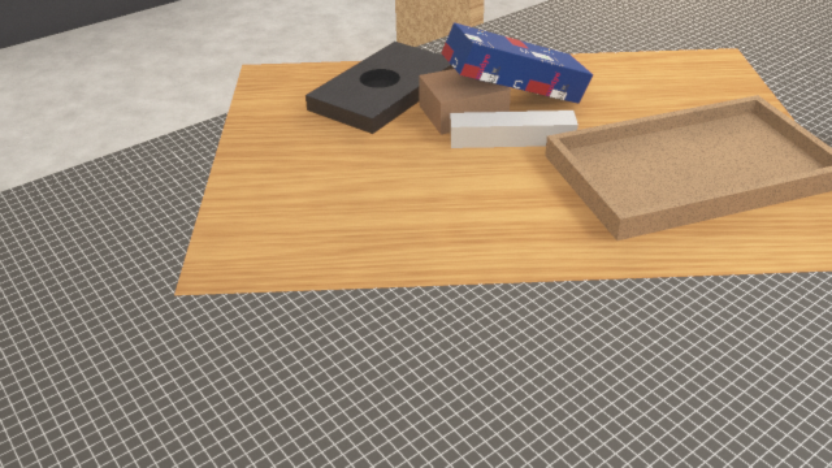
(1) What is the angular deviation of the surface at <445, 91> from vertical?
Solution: Approx. 90°.
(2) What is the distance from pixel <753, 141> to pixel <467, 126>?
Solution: Approx. 278 millimeters.
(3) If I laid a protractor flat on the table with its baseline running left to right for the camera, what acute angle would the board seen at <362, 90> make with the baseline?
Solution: Approx. 55°.
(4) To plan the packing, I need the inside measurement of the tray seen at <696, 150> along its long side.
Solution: Approx. 221 millimeters.
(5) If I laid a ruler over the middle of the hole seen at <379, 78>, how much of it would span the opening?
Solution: Approx. 45 millimeters.
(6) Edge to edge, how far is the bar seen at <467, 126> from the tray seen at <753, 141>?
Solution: Approx. 8 millimeters.
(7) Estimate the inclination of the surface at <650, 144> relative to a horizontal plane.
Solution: Approx. 0°.
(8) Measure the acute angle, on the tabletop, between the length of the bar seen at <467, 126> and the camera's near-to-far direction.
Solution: Approx. 90°.
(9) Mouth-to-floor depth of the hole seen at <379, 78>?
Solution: Approx. 13 millimeters.
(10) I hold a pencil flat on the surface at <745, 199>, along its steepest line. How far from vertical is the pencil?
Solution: Approx. 0°.
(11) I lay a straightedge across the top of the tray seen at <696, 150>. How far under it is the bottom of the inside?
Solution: Approx. 15 millimeters.
